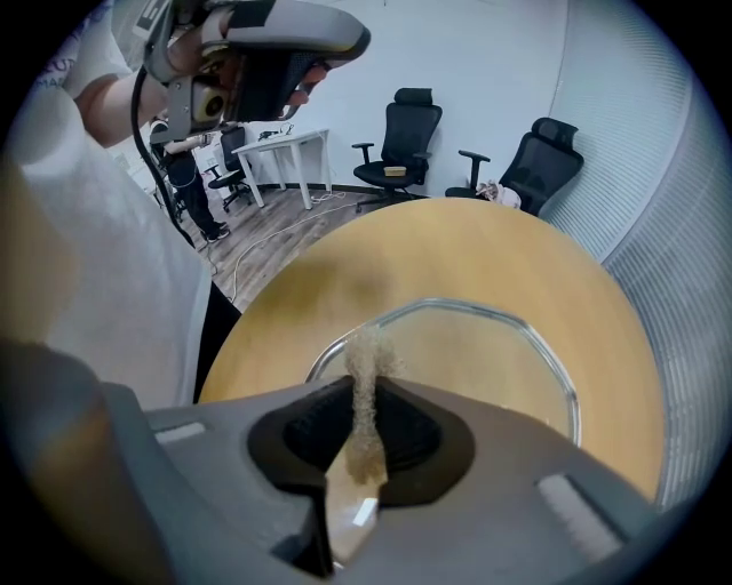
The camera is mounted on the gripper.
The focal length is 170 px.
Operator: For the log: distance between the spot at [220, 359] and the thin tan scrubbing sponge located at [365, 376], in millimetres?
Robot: approximately 177 mm
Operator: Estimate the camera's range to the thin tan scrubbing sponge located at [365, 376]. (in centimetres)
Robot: approximately 9.7 cm
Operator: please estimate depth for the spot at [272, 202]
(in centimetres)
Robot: approximately 190.4 cm
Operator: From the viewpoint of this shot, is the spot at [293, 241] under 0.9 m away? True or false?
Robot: false
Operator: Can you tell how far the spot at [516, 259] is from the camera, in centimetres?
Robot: approximately 24.6 cm
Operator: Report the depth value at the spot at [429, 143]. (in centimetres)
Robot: approximately 132.7 cm
